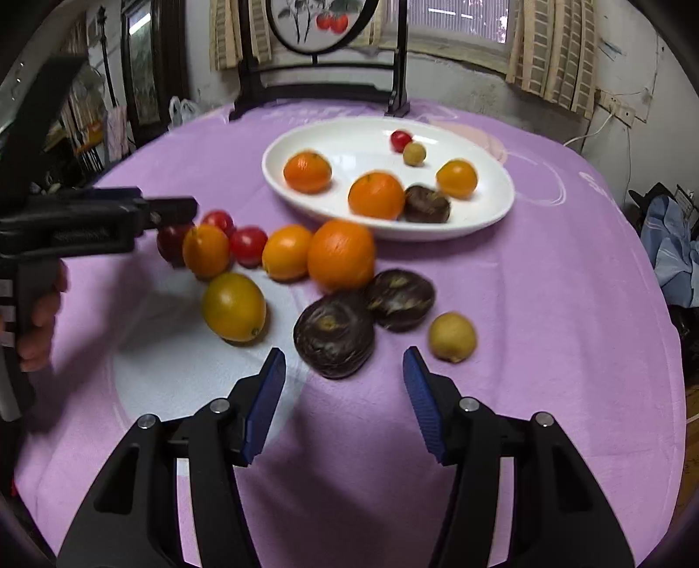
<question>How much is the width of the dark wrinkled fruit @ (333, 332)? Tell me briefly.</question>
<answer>4.2 centimetres wide.</answer>
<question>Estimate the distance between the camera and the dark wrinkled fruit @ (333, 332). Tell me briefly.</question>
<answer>Maybe 13.5 centimetres.</answer>
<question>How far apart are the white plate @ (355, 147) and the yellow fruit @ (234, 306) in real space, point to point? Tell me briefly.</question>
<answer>approx 26.8 centimetres</answer>
